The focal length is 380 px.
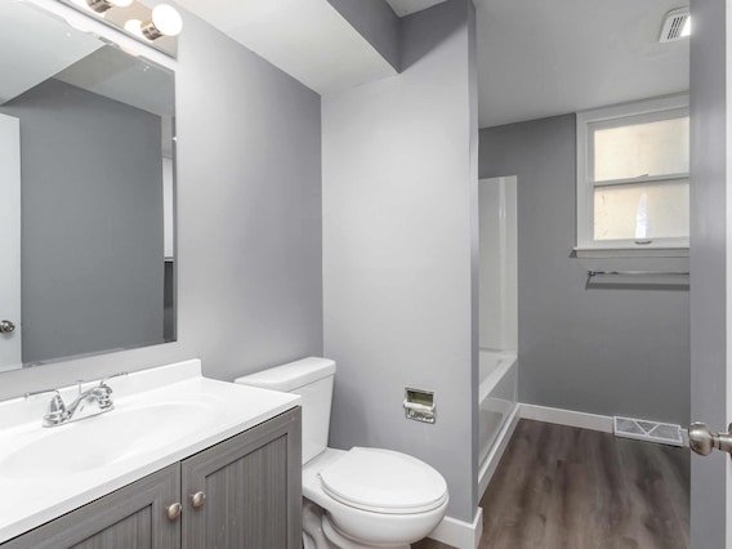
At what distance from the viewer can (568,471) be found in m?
2.33

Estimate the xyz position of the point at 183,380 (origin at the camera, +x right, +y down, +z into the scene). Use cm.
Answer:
(-66, 38, 141)

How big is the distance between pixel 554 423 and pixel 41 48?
3.64 metres

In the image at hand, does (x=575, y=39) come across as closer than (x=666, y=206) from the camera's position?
Yes

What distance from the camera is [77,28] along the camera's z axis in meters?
1.21

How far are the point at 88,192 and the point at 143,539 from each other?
998 mm

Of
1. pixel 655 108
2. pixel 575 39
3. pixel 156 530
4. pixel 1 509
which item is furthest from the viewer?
pixel 655 108

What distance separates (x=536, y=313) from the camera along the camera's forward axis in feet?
10.3

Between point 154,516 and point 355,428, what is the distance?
4.28 ft

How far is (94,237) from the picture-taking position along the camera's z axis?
4.11 feet

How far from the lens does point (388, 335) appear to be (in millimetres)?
1949

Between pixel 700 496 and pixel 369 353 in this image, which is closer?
pixel 700 496

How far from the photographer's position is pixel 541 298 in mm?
3118

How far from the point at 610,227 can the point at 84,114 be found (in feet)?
10.9

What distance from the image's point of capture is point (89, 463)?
1050 mm

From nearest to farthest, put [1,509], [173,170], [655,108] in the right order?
1. [1,509]
2. [173,170]
3. [655,108]

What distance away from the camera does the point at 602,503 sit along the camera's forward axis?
2.00 metres

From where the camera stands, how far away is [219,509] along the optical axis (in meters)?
0.98

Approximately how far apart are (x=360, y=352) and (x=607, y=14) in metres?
2.11

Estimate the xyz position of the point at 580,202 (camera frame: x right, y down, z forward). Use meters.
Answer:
(1.70, -0.56, 2.96)

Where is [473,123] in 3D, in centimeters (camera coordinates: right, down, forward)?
(50, -70, 176)

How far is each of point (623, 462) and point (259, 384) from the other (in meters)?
2.38

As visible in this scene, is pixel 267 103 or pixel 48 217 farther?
pixel 267 103
